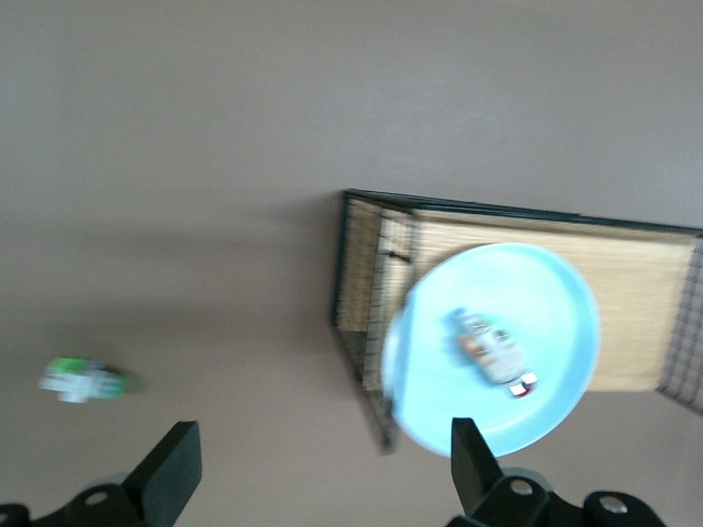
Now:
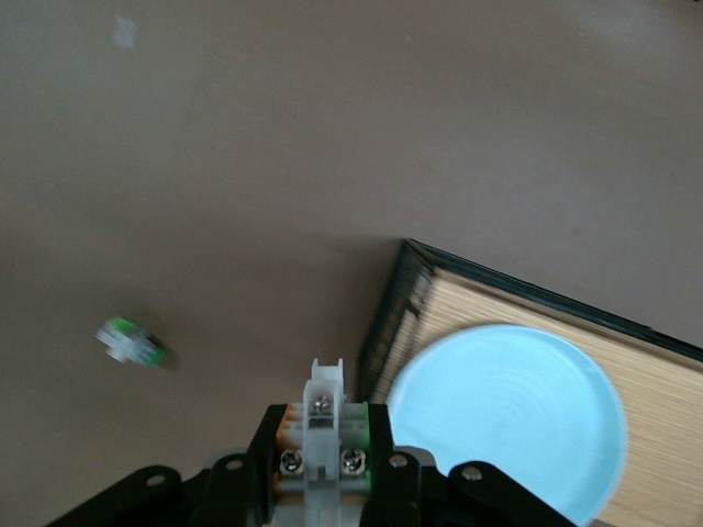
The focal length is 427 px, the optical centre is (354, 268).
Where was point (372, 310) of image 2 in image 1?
[331, 269]
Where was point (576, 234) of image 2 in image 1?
[500, 145]
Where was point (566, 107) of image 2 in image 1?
[465, 20]
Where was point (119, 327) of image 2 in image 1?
[65, 368]
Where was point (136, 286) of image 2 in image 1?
[70, 318]
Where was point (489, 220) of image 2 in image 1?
[419, 151]
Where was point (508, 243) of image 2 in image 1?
[442, 169]
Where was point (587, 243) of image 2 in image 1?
[511, 151]
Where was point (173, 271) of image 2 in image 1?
[107, 291]
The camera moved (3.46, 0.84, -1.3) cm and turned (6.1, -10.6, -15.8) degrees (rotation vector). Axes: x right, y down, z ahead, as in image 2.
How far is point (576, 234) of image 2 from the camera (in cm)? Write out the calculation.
In image 1: (500, 145)
Lens distortion: small
Corrected for the turn = (500, 145) rotated by (-6.1, 10.6, 15.8) degrees = (615, 242)
Shift in x = 615 − 576 = 39 px
Pixels from centre = 615 − 354 = 261 px
Depth = (focal length × move right − pixels from centre × move ahead) ÷ shift = (427 × 3.46 − 261 × (-1.3)) ÷ 39 = (1477.42 − (-339.3)) ÷ 39 = 1816.72 ÷ 39 = 46.6 cm
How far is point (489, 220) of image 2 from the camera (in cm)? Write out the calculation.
In image 1: (419, 151)
Lens distortion: small
Corrected for the turn = (419, 151) rotated by (-6.1, 10.6, 15.8) degrees = (525, 227)
Shift in x = 525 − 489 = 36 px
Pixels from centre = 525 − 354 = 171 px
Depth = (focal length × move right − pixels from centre × move ahead) ÷ shift = (427 × 3.46 − 171 × (-1.3)) ÷ 36 = (1477.42 − (-222.3)) ÷ 36 = 1699.72 ÷ 36 = 47.2 cm
